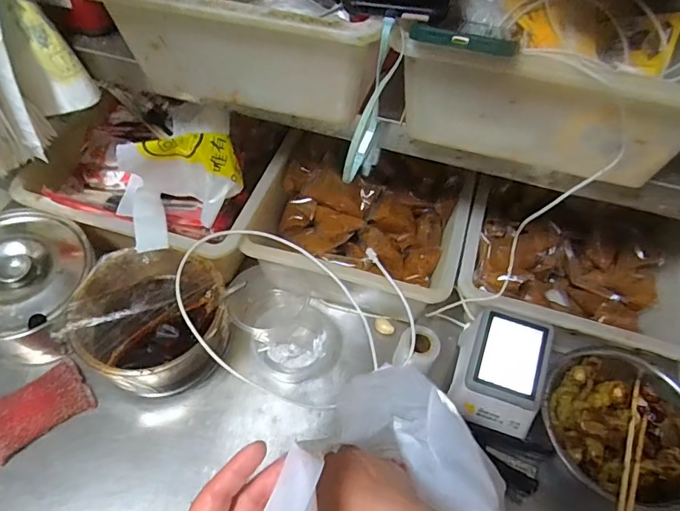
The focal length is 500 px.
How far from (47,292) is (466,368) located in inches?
20.22

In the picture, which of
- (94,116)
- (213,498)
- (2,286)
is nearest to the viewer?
(213,498)

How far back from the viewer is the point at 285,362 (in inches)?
24.63

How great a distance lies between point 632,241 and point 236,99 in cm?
53.0

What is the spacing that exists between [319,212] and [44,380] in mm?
414

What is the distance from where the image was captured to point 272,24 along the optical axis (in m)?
0.429

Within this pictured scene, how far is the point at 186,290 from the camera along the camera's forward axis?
1.996 ft

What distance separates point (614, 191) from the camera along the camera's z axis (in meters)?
0.498

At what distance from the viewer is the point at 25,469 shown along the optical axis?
0.572 metres

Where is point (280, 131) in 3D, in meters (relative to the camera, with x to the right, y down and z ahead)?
(-0.089, -0.183, 0.741)

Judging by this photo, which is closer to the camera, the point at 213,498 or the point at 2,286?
the point at 213,498

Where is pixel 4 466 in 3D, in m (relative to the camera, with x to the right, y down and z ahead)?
(-0.383, 0.241, 0.570)

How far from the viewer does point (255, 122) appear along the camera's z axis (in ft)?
2.460

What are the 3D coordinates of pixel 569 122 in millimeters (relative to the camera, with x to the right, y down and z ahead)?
(190, -111, 415)

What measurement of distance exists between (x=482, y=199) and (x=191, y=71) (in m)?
0.425

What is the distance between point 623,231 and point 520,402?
0.276 m

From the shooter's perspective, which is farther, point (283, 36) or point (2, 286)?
point (2, 286)

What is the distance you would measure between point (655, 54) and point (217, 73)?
1.359 feet

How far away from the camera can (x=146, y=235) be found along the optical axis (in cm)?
61.7

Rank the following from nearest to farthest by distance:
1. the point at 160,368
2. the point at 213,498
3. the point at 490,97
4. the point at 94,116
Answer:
the point at 213,498
the point at 490,97
the point at 160,368
the point at 94,116

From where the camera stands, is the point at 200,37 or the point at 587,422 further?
the point at 587,422

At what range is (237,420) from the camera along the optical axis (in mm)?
609

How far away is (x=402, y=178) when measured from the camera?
0.722 m
